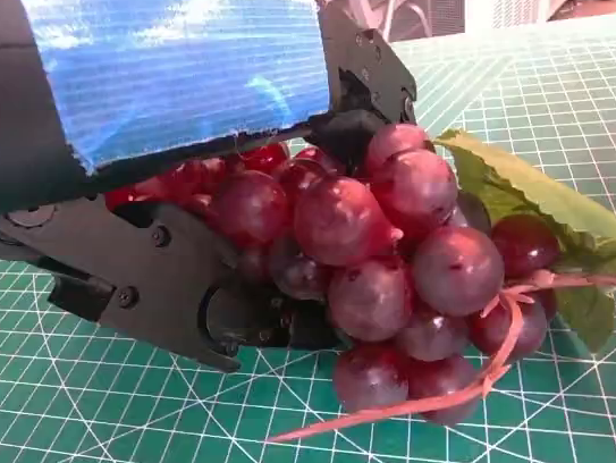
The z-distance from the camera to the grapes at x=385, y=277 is 9.1 centimetres.
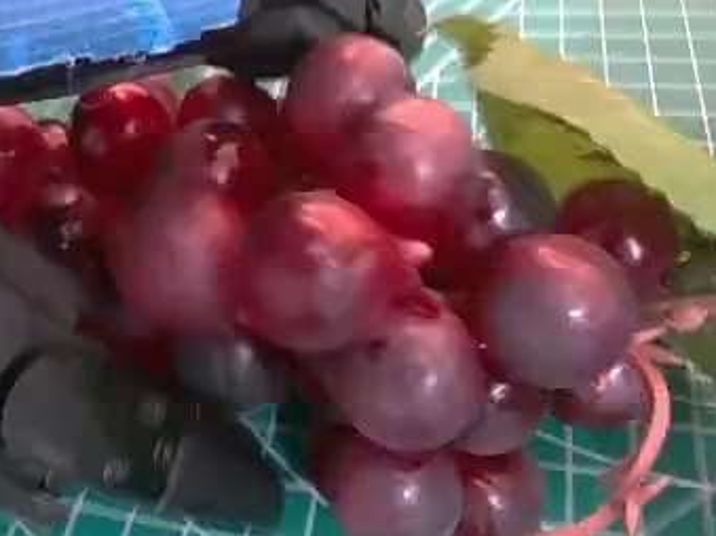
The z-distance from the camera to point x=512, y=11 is 22.3 centimetres.
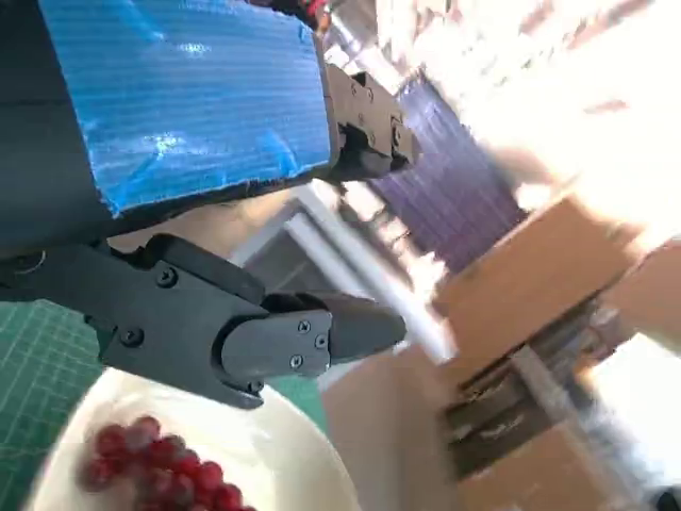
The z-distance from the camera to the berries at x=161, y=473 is 24.3 centimetres.
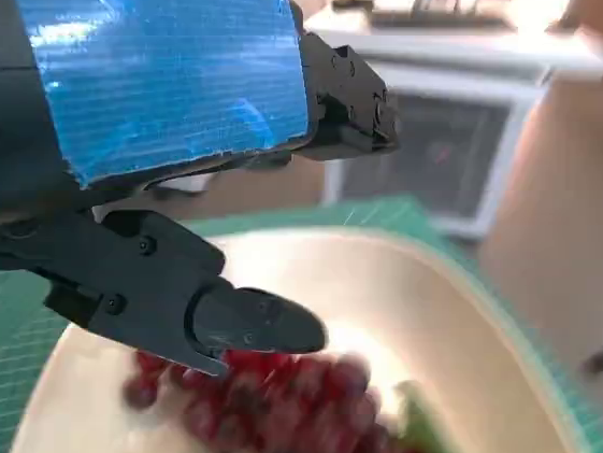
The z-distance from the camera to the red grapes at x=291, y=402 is 20.9 centimetres.
